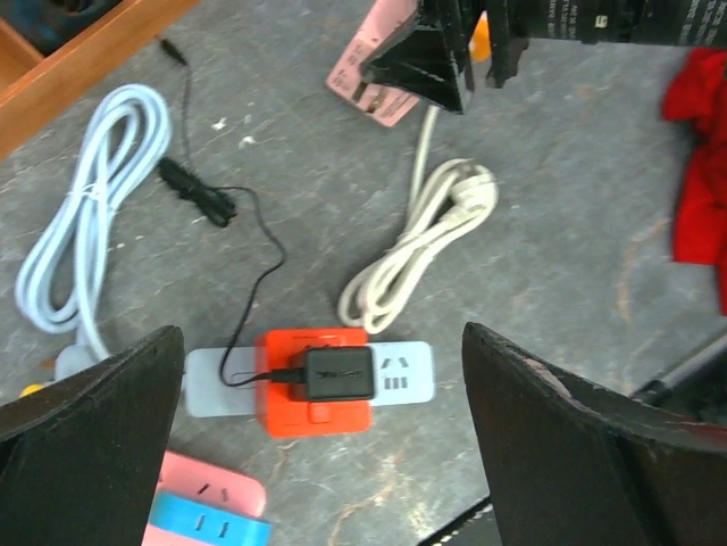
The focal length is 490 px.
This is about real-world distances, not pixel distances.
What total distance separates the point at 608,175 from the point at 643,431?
46.5cm

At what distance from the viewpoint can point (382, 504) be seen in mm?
362

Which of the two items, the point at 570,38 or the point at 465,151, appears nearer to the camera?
the point at 570,38

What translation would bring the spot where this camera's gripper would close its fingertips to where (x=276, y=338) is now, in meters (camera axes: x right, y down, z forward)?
(-0.036, 0.018, 0.124)

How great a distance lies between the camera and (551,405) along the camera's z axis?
93 millimetres

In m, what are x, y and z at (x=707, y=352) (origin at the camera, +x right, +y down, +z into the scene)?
(0.320, 0.074, 0.480)

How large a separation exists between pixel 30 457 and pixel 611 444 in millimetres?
86

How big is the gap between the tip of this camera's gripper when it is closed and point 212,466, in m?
0.204

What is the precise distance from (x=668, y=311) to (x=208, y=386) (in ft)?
1.377

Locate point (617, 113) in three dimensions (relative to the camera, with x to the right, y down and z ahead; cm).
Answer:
(24.9, -15.7, 50.1)

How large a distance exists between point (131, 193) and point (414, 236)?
0.210 meters

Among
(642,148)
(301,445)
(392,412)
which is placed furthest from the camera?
(642,148)

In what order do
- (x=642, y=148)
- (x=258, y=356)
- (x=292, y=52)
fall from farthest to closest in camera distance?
(x=642, y=148) → (x=292, y=52) → (x=258, y=356)

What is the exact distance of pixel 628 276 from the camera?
46.9 cm

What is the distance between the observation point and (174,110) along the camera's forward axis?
0.362m

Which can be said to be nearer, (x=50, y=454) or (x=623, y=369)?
(x=50, y=454)

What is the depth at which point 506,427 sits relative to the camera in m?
0.115

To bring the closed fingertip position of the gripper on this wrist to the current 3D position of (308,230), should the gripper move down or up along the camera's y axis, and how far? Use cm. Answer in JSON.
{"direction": "up", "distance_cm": 5.2}

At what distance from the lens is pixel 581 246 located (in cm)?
45.8

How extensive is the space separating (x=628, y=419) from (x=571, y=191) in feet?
1.389

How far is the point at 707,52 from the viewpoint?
525 mm

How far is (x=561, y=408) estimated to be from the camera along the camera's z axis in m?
0.089

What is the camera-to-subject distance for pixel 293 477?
34.4 cm

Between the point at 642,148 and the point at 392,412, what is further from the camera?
the point at 642,148

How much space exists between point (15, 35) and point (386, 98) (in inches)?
9.56

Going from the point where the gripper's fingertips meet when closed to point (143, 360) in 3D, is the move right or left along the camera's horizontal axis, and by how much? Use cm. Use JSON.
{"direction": "left", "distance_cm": 4.0}

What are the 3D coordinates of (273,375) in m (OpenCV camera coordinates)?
(-0.043, 0.049, 0.229)
